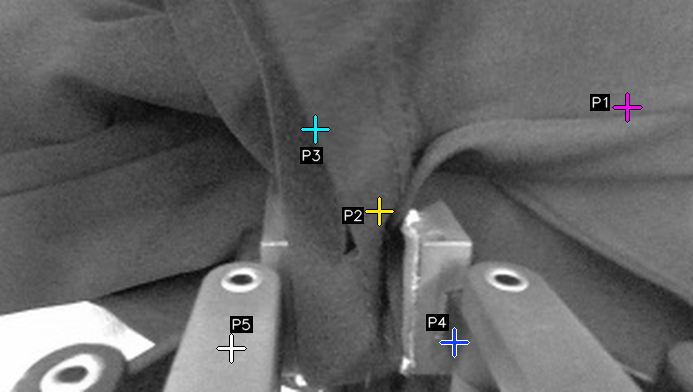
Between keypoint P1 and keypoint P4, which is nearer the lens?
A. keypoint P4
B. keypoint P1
A
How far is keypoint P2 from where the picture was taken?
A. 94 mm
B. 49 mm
A
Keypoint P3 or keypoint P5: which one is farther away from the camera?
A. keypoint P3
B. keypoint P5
A
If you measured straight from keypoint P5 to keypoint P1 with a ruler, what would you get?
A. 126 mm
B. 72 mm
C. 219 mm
A
